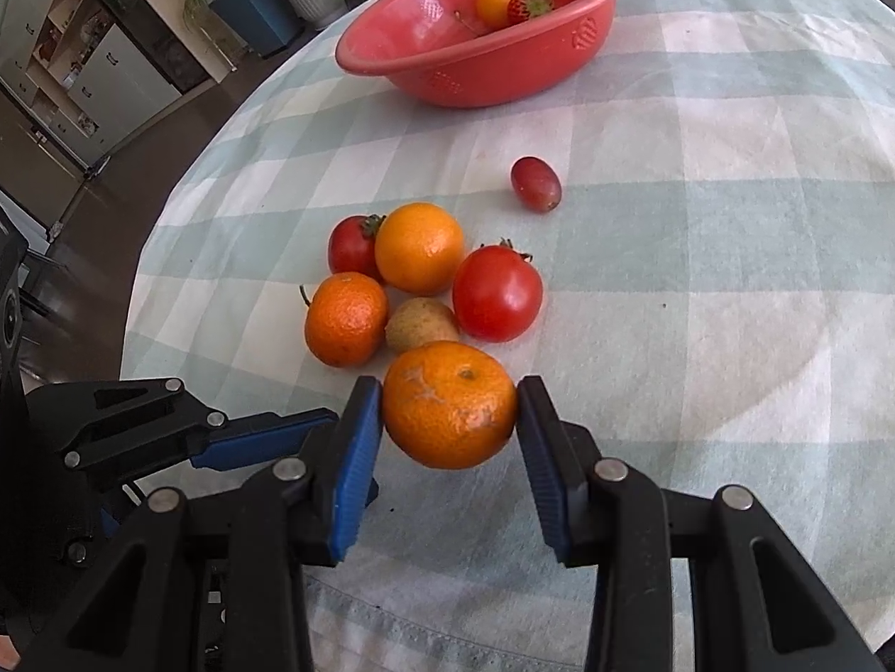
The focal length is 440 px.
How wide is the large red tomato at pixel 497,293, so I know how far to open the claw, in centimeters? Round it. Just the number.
3
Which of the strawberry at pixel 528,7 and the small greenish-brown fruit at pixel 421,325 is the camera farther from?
strawberry
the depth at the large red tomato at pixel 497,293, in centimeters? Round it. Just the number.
14
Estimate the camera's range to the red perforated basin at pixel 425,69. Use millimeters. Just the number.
193
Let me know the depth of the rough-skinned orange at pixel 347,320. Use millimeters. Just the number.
157
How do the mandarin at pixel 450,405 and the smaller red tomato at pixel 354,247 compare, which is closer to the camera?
mandarin
